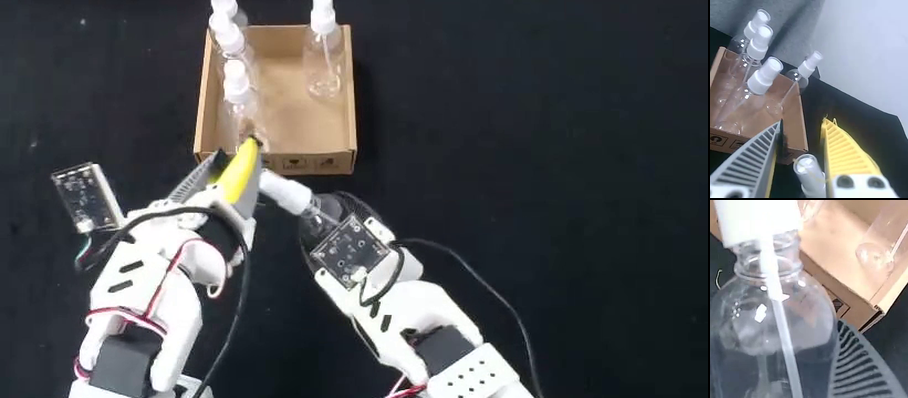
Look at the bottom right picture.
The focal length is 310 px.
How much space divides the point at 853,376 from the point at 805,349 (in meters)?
0.017

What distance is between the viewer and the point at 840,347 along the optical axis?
0.114 m

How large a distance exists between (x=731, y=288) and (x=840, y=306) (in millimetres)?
95

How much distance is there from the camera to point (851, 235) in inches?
11.53

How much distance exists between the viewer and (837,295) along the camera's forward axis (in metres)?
0.184

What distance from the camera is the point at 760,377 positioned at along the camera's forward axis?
0.100 meters

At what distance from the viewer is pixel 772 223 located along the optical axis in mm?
94

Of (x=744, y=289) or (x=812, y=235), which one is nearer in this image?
(x=744, y=289)

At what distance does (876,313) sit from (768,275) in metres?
0.097

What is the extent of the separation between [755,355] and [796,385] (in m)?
0.017

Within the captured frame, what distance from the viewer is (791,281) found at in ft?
0.334

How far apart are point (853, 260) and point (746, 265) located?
0.186 metres

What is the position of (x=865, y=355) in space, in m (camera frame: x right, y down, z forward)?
(0.019, 0.019, 0.107)

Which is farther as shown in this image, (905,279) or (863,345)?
(905,279)

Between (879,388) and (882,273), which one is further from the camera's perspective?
(882,273)

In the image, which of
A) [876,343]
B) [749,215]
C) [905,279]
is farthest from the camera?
[876,343]

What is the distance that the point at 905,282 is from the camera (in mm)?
197

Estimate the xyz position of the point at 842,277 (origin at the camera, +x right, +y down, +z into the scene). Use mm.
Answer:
(28, -18, 257)

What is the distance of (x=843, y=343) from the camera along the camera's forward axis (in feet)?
0.379

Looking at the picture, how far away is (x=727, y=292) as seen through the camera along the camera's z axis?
104 millimetres

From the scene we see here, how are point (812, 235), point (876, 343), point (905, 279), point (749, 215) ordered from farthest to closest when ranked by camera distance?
point (812, 235) → point (876, 343) → point (905, 279) → point (749, 215)

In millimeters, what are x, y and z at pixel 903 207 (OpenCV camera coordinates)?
(69, -67, 229)
